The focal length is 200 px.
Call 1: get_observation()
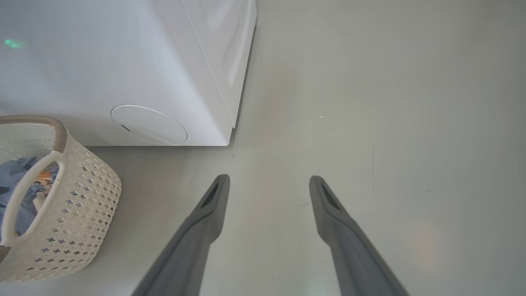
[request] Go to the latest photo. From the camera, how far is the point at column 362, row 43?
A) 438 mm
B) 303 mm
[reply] A)
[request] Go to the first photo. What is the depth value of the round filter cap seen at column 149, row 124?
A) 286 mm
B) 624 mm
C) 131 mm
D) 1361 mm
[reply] A)
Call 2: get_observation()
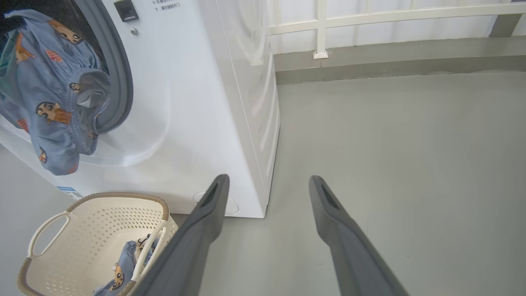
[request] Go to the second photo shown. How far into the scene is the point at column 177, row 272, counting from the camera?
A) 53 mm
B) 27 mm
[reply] A)
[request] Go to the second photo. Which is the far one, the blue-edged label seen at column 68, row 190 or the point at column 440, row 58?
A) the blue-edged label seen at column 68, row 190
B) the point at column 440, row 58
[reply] B)
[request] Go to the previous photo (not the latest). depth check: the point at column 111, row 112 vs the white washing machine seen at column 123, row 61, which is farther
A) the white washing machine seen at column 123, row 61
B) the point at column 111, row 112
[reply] B)
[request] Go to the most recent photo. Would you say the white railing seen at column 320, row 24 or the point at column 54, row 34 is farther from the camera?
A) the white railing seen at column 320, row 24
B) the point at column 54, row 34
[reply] A)
